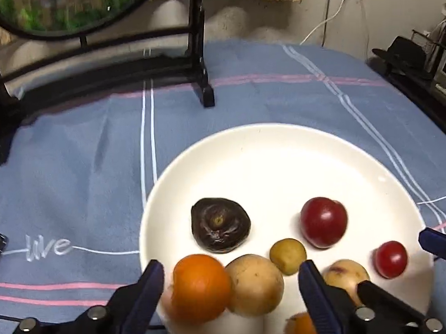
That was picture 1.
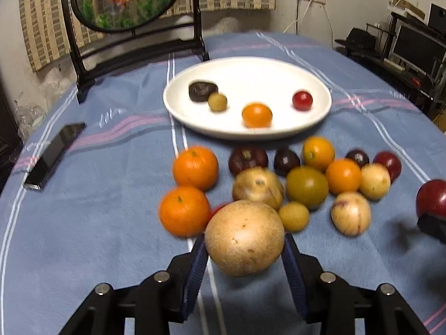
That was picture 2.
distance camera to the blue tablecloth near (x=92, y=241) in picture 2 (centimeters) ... 16.3
